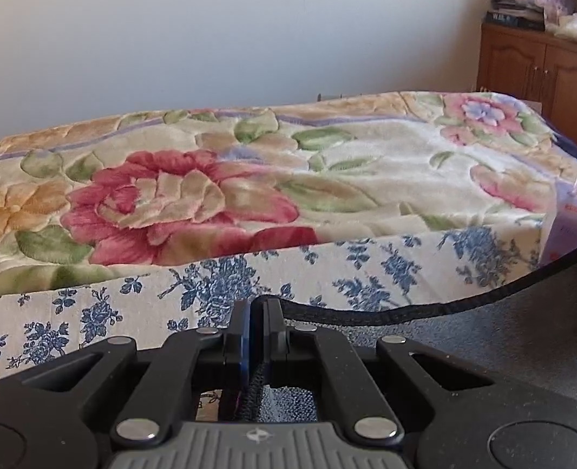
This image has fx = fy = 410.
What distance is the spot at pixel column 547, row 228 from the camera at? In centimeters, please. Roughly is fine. It's 30 centimeters away.
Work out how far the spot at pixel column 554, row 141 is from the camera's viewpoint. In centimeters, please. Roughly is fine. Maybe 67 centimeters.
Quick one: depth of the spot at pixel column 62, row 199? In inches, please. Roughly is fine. That's 17 inches.
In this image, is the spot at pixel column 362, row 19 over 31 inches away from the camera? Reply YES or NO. YES
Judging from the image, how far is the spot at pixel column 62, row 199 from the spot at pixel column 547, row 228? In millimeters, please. It's about 515 millimeters.
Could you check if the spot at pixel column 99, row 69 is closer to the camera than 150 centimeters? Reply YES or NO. YES
